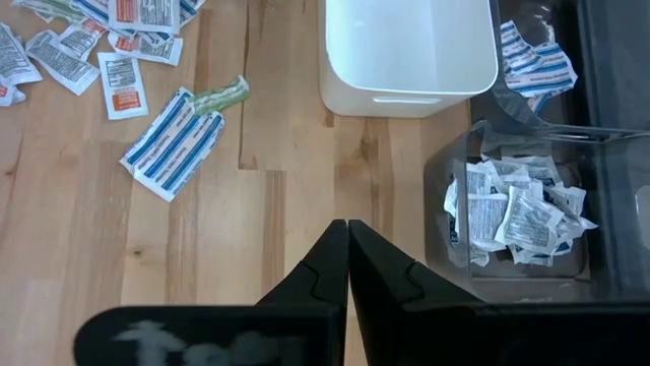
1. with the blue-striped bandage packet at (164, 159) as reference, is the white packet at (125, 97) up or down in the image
up
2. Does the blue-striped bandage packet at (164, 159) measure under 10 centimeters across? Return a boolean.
true
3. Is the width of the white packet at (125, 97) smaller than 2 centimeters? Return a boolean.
false
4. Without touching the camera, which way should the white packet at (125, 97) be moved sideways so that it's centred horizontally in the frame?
right
